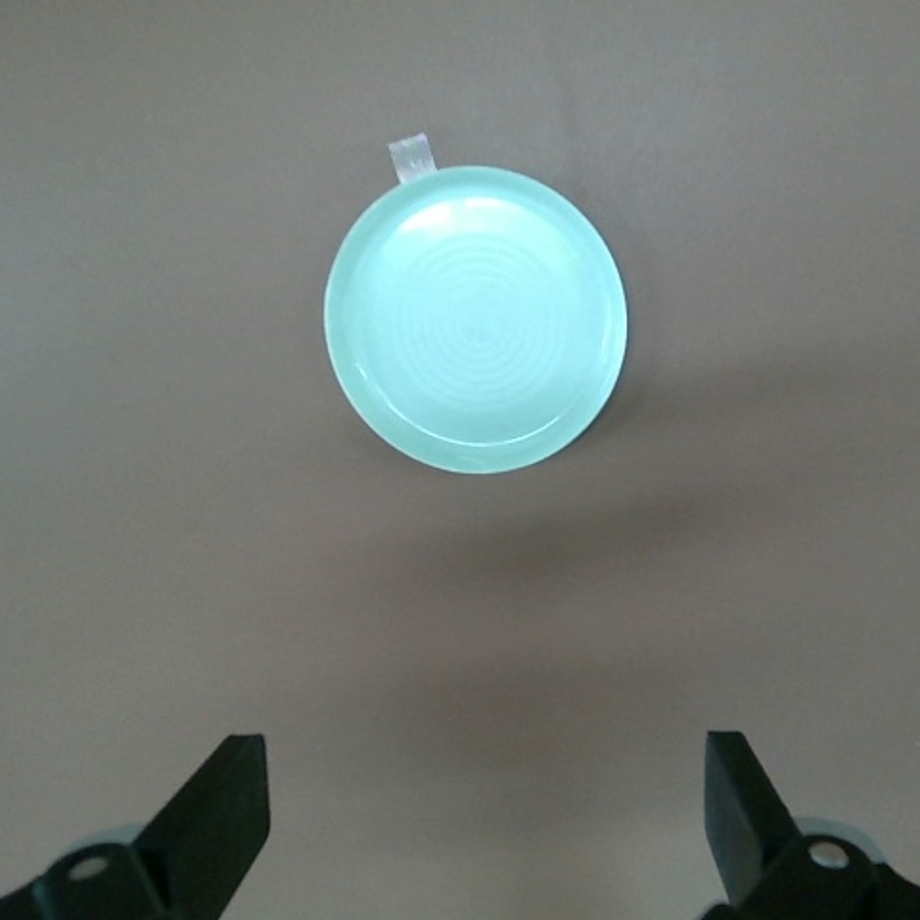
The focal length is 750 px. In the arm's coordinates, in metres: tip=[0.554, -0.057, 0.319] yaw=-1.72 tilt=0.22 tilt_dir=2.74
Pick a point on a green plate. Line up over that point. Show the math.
Green plate: pixel (478, 319)
Spot straight below the gripper: (543, 415)
Error right in the image ~ -0.039 m
Error up in the image ~ 0.060 m
Image right, in the arm's axes = (cos(yaw), sin(yaw)) = (cos(-1.72), sin(-1.72)) = (-0.149, -0.989)
Image up, in the arm's axes = (-sin(yaw), cos(yaw)) = (0.989, -0.149)
Move = error right * image right + error up * image up = -0.039 * (-0.149, -0.989) + 0.060 * (0.989, -0.149) = (0.065, 0.030) m
Goal = tip + move = (0.554, -0.057) + (0.065, 0.030) = (0.619, -0.027) m
Length of the move = sqrt(0.065**2 + 0.030**2) = 0.072 m
Lined up before the move (within 0.02 m)? 0.072 >= 0.02, so no
